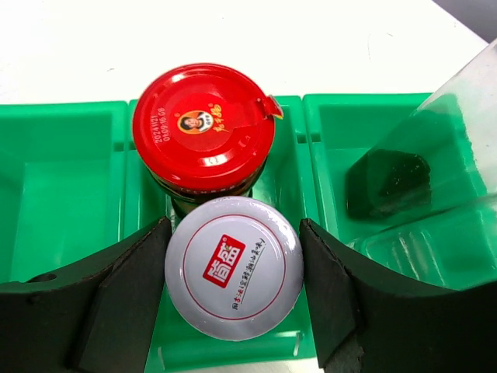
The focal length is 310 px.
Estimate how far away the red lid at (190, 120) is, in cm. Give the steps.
Real size: about 6.3 cm
Edge pixels: (141, 96), (264, 157)
Size in the image = sqrt((264 - 141)^2 + (157 - 96)^2) = 137 px
Depth = focal length * real size / size in the image = 310 * 6.3 / 137 = 14.3 cm
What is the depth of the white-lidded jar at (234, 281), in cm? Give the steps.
Real size: about 5.7 cm
Edge pixels: (234, 196), (234, 339)
Size in the image = 339 - 196 = 143 px
Depth = focal length * real size / size in the image = 310 * 5.7 / 143 = 12.4 cm
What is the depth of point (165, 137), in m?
0.13
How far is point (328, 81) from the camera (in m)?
0.32
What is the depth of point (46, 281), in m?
0.07
